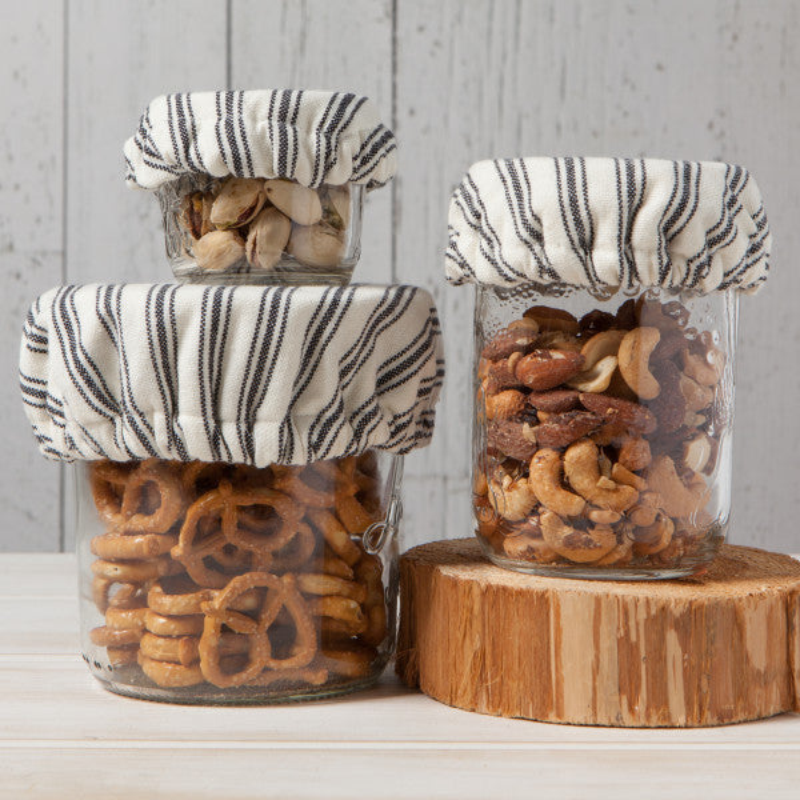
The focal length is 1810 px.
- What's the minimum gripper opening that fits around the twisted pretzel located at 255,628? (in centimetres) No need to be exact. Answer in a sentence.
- From the image, the width of the twisted pretzel located at 255,628 is estimated at 4 centimetres.
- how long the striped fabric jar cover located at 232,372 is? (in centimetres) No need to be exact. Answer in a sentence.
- Along its longest axis, the striped fabric jar cover located at 232,372 measures 13 centimetres.
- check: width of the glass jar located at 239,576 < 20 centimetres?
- yes
